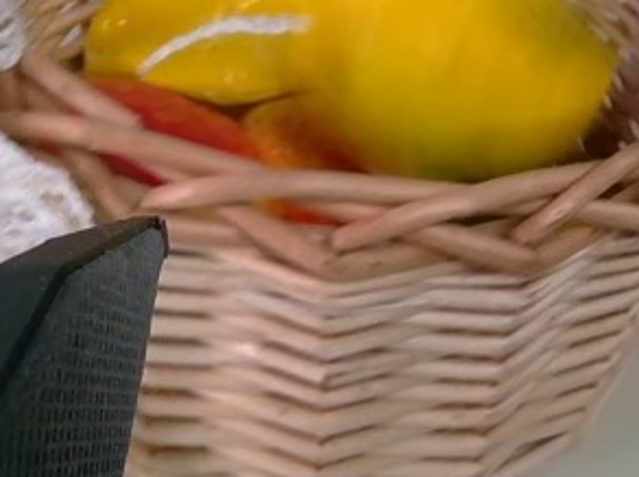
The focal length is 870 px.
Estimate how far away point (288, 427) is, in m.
0.170
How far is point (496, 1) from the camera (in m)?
0.213
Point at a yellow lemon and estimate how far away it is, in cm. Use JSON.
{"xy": [461, 75], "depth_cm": 20.9}
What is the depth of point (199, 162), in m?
0.137
